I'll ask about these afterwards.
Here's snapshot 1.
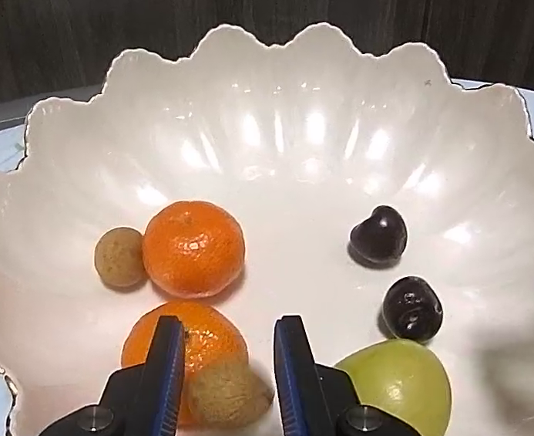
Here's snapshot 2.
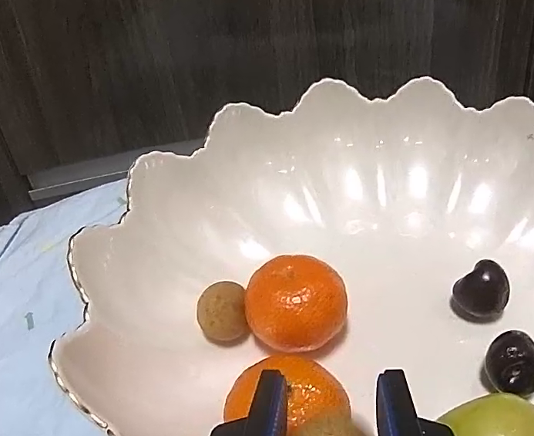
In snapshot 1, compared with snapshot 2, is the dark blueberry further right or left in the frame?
Left
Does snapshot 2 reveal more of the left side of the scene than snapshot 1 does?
Yes
